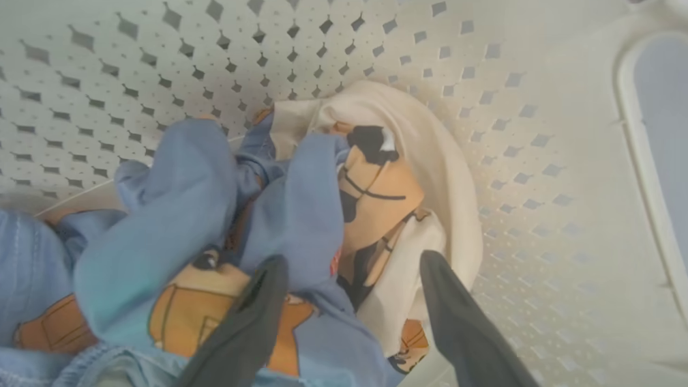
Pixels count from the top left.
<question>Find the depth of the basket near <541, 169>. (Unit: mm) A rough figure will do.</question>
<answer>128 millimeters</answer>
<question>How far off is the clothes near <186, 216> from whoever took this picture in mm? A rough figure will do.</question>
<answer>101 millimeters</answer>
<question>Range to point <633, 83> in mm? A rough figure will do.</question>
<answer>93 millimeters</answer>
<question>Any idea how far point <637, 362> is from the clothes near <186, 216> in mm? A rough figure will do.</question>
<answer>161 millimeters</answer>
